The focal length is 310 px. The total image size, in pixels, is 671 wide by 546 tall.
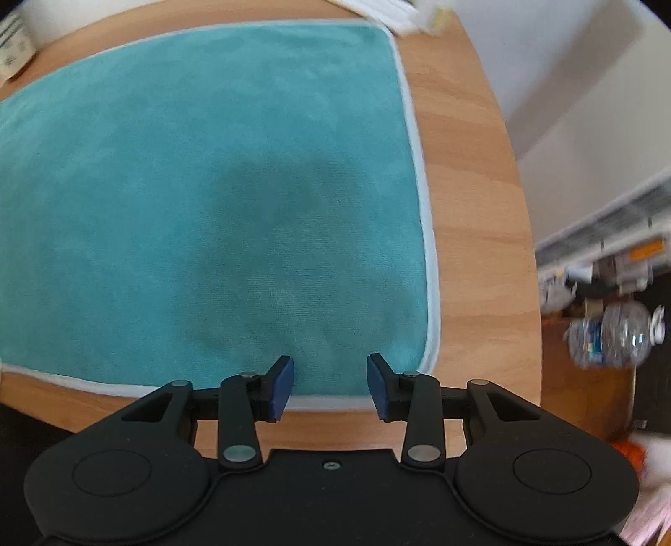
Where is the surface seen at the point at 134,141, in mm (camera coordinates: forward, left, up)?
(178, 137, 105)

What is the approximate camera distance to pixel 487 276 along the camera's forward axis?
190mm

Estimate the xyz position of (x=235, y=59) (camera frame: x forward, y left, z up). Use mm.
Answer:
(199, 75, 186)

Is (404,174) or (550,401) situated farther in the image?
(550,401)

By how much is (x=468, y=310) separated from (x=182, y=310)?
168mm

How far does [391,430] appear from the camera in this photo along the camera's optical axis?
6.60 inches

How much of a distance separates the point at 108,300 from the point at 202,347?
6.8cm

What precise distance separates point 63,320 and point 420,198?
0.243m

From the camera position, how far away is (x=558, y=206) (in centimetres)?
34.4

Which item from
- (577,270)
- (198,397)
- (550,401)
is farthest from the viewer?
(550,401)

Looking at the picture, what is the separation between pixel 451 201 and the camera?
0.196 meters

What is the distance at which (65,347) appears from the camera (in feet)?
0.487

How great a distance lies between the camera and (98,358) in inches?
5.94

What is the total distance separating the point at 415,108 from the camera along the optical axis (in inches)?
8.17

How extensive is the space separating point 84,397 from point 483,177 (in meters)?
0.311

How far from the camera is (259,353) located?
16.3cm

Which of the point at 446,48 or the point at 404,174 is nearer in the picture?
the point at 404,174

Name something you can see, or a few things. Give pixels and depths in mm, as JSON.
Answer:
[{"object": "towel", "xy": [273, 219], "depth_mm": 178}]
